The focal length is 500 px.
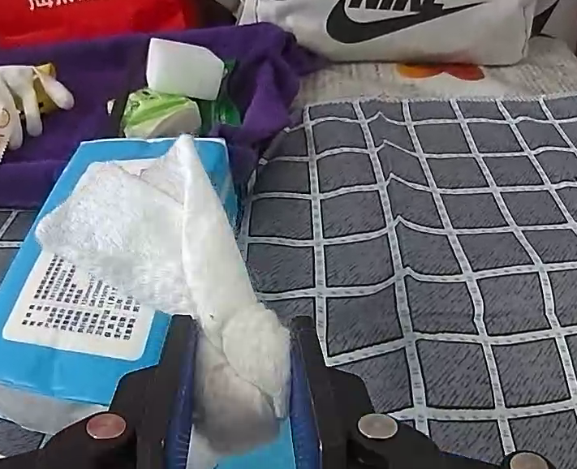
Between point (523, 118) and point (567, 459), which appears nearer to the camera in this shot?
point (567, 459)

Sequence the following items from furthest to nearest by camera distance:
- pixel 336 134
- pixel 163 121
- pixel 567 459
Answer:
pixel 336 134 > pixel 163 121 > pixel 567 459

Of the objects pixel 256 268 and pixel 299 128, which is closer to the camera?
pixel 256 268

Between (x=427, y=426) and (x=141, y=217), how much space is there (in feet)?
0.460

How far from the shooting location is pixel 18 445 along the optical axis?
0.647 ft

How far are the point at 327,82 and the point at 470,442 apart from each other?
318 mm

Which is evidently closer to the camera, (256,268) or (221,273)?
(221,273)

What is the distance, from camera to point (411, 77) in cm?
42.1

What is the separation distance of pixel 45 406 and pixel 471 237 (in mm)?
236

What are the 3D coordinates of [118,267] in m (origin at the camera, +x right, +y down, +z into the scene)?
(-0.049, 0.010, 0.138)

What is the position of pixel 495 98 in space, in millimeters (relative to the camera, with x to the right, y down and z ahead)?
(176, -111, 385)

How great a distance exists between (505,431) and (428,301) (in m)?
0.076

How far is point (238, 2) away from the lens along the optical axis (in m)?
0.447

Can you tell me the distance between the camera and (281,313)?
9.83 inches

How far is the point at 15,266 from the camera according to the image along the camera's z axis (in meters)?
0.205

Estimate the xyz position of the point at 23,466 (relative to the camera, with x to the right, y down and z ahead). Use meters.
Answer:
(-0.043, 0.040, 0.069)

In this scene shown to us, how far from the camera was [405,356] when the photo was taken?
0.715ft

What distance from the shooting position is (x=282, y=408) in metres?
0.114

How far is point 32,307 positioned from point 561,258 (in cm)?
27.3

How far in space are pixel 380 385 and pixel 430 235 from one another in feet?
0.329

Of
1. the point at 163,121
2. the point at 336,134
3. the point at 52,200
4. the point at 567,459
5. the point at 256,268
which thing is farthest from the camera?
the point at 336,134

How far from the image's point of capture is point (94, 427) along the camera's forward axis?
7.5 centimetres

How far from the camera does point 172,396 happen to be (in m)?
0.086
